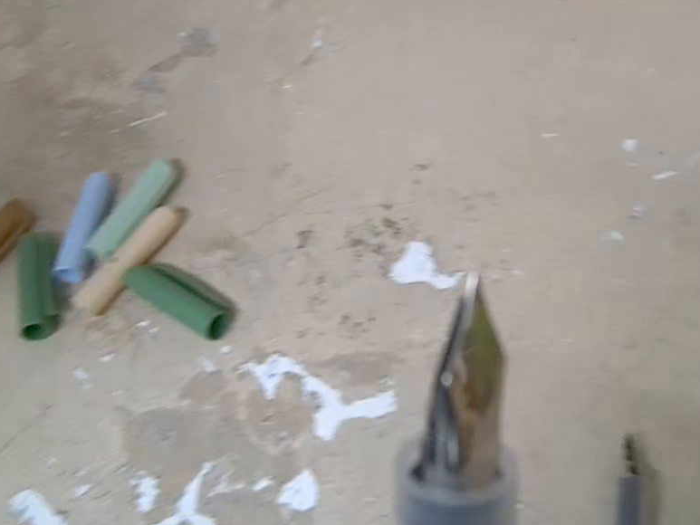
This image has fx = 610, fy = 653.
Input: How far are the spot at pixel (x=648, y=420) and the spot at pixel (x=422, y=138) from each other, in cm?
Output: Roughly 16.3 centimeters.
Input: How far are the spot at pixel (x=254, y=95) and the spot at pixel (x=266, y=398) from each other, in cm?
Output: Roughly 17.5 centimeters.
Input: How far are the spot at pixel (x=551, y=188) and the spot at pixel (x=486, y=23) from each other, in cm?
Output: Roughly 11.6 centimeters.
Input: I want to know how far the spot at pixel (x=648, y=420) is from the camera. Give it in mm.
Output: Roughly 204 millimeters.
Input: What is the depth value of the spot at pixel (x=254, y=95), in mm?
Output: Roughly 358 millimeters.
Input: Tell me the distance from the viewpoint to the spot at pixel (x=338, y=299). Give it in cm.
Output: Roughly 26.9 centimeters.
